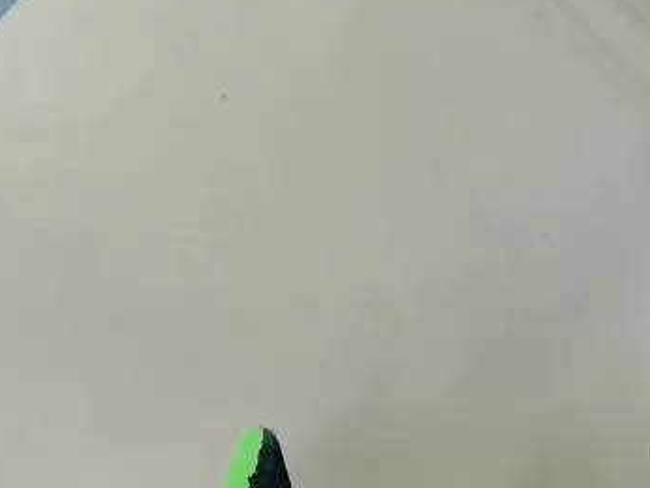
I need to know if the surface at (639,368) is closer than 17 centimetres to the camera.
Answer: Nope.
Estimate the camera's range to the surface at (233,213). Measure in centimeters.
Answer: Relative to the camera, the surface at (233,213) sits at a depth of 27.5 centimetres.
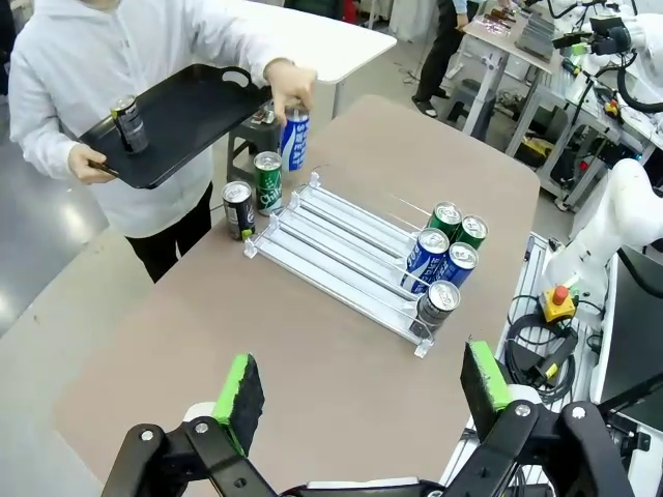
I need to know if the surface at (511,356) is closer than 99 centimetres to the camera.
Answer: Yep.
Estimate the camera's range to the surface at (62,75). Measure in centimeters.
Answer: Relative to the camera, the surface at (62,75) sits at a depth of 52.4 centimetres.
